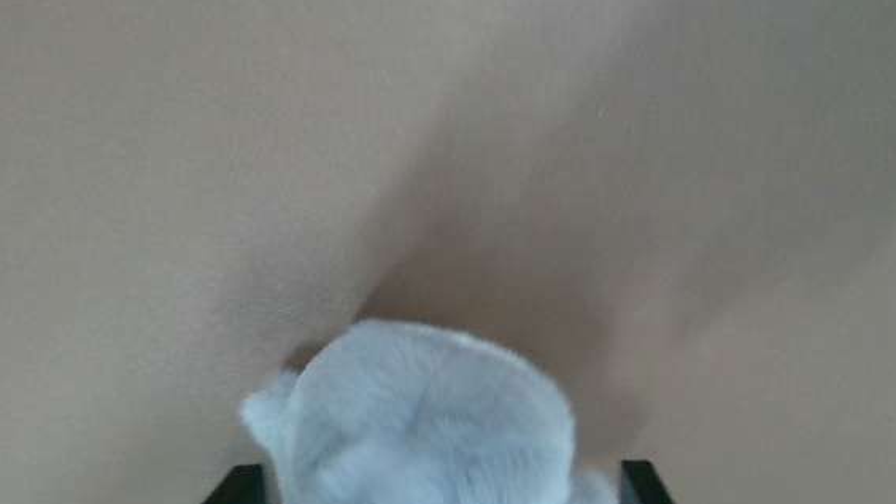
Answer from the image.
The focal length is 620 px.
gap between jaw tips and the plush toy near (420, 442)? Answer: approximately 0.016 meters
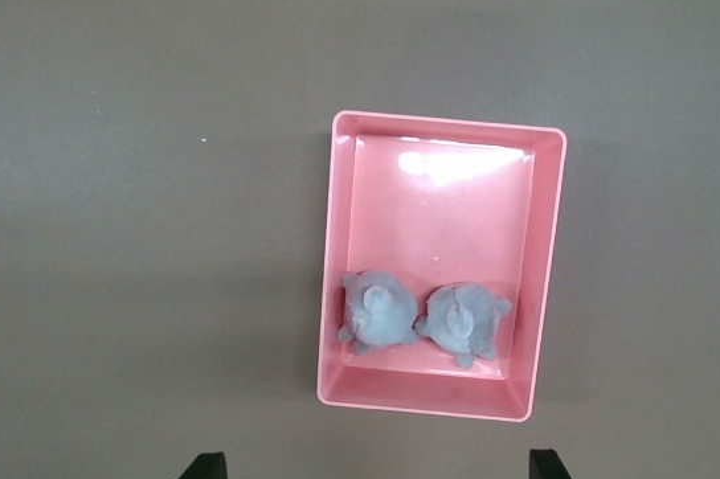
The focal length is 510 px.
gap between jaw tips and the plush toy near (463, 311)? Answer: approximately 0.423 meters
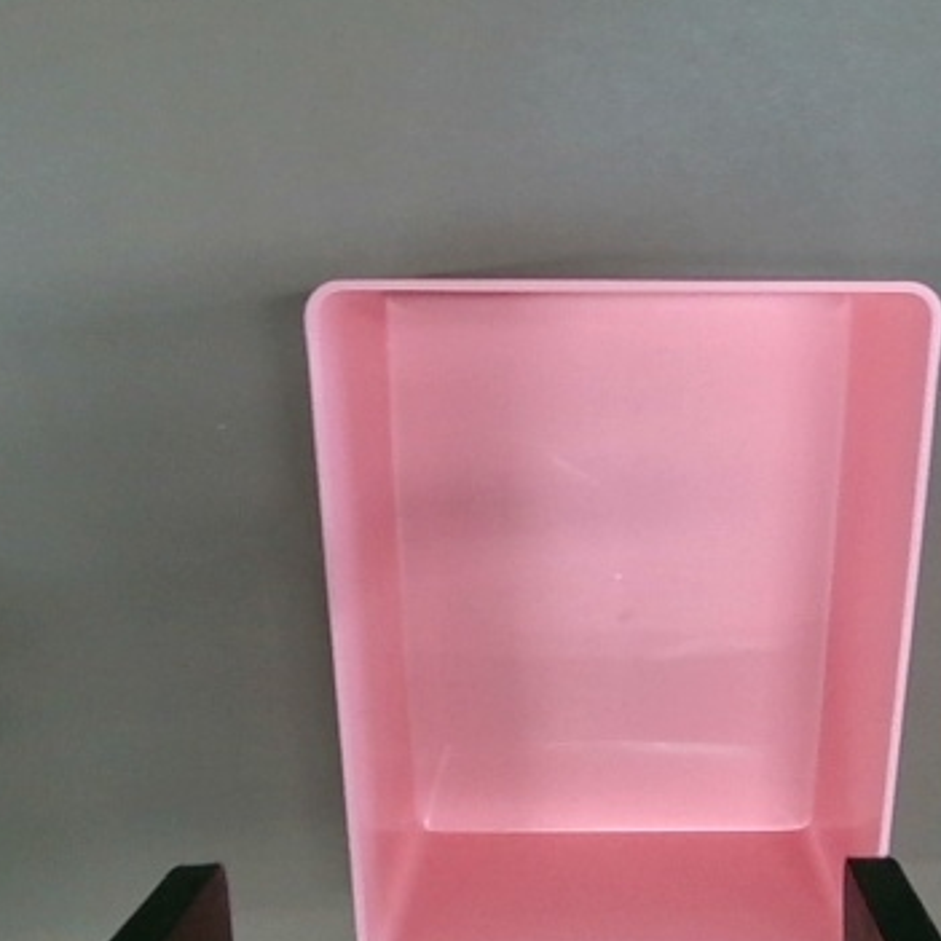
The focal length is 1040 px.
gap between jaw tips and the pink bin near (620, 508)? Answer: approximately 0.358 meters
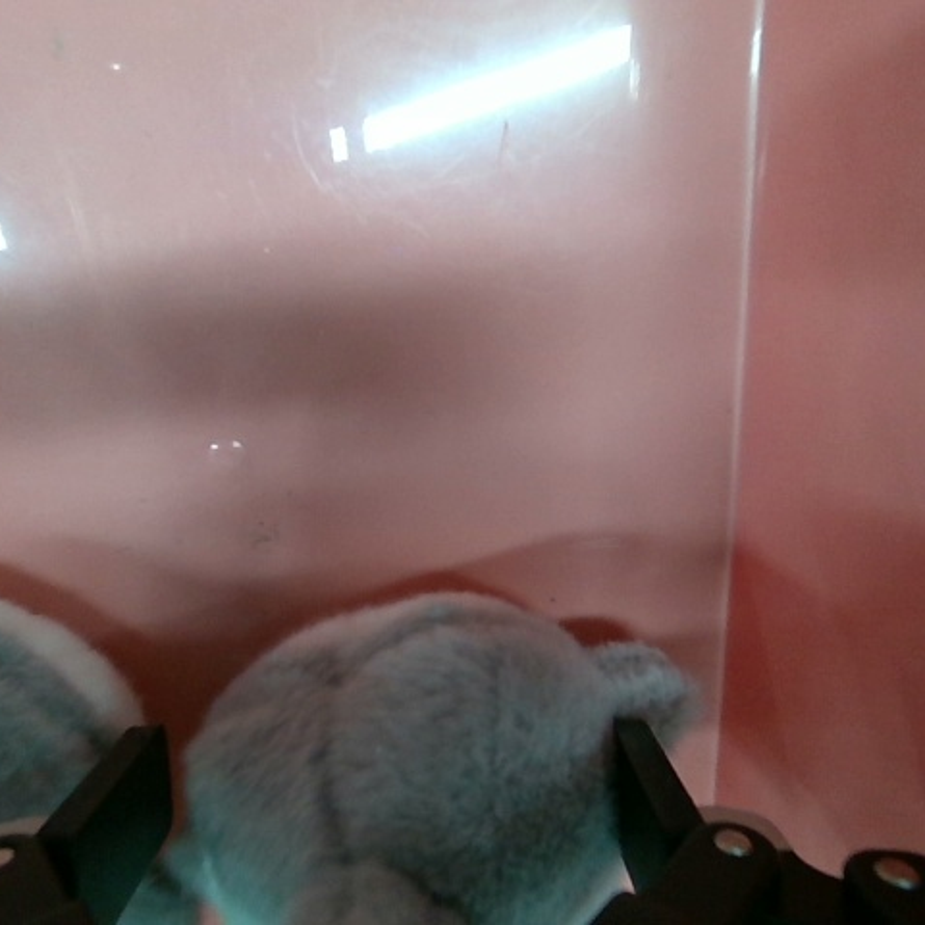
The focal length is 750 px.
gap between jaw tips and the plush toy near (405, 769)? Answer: approximately 0.034 meters
